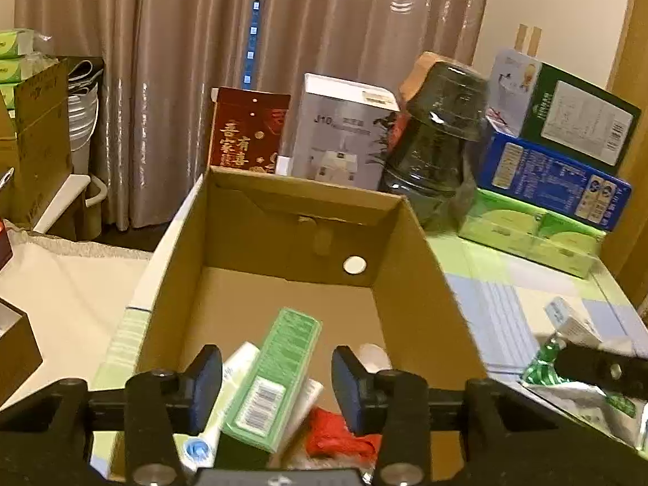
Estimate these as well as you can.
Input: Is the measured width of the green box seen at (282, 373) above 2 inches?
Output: No.
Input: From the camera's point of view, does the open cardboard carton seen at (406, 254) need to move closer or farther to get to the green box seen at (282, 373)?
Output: Closer.
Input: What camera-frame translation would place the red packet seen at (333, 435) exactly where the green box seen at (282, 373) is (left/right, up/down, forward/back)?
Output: 1.6 inches left, 2.9 inches up, 2.7 inches back.
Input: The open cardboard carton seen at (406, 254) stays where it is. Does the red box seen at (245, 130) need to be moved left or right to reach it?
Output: Right.
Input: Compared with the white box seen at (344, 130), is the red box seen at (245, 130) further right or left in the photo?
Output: Left.
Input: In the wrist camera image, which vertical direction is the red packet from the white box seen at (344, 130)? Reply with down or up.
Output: Down.
